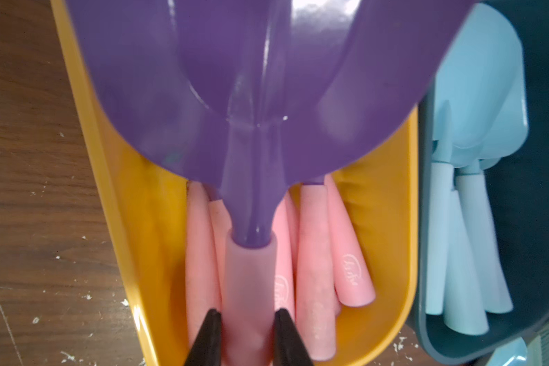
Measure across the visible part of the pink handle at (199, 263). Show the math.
Physical size ≈ 1.8 cm
Endpoints: (185, 264), (216, 262)
Size in the image = √((216 − 185)² + (264 − 262)²) = 31 px
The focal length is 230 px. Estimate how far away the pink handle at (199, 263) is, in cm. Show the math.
Depth = focal length × physical size ÷ size in the image = 230 × 1.8 ÷ 31 = 13.4 cm
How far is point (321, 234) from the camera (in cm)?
14.5
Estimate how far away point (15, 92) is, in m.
0.139
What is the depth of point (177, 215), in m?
0.163
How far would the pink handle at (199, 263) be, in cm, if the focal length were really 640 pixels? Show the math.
Depth = focal length × physical size ÷ size in the image = 640 × 1.8 ÷ 31 = 37.2 cm
